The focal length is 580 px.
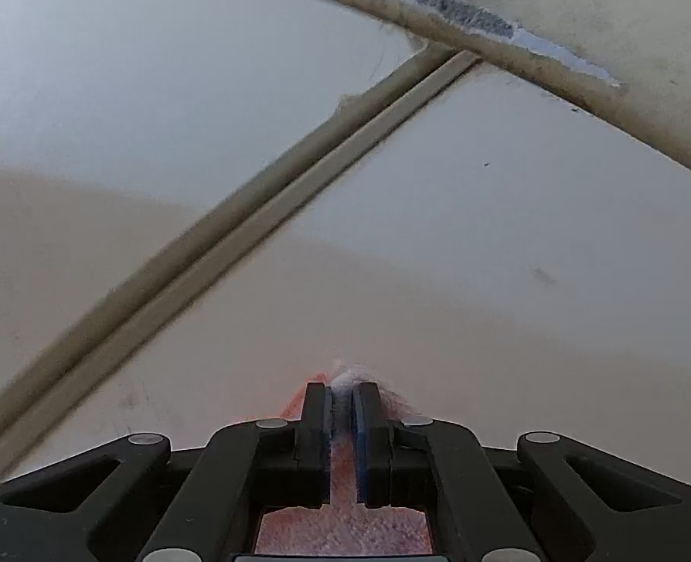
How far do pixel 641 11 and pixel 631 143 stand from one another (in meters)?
0.083

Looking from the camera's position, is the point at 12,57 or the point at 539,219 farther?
the point at 12,57

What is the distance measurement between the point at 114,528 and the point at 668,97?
329 mm

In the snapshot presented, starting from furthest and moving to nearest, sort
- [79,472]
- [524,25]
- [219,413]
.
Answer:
[524,25] → [219,413] → [79,472]

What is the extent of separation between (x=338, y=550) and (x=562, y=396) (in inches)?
4.39

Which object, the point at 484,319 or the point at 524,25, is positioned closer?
the point at 484,319

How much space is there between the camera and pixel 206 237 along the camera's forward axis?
0.261m

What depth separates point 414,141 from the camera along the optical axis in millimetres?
301

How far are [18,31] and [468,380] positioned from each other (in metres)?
0.425

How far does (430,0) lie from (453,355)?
0.243 m

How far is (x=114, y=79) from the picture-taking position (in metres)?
0.336

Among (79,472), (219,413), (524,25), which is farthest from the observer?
(524,25)

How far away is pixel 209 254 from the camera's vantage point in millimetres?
255

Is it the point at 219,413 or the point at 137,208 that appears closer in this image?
the point at 219,413

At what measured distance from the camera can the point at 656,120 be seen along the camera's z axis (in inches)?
11.57

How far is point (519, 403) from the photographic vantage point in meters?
0.216

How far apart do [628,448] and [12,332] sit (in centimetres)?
26.6

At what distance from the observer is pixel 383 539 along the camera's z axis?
158mm

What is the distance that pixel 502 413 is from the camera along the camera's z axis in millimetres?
213

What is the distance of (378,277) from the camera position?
0.249 metres

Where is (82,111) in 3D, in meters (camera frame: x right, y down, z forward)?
(-0.161, -0.102, 0.317)

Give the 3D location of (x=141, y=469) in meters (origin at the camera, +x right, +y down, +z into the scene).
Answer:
(-0.029, 0.027, 0.077)

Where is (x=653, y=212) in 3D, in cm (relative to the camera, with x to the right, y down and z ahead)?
(16.4, -3.5, 27.6)
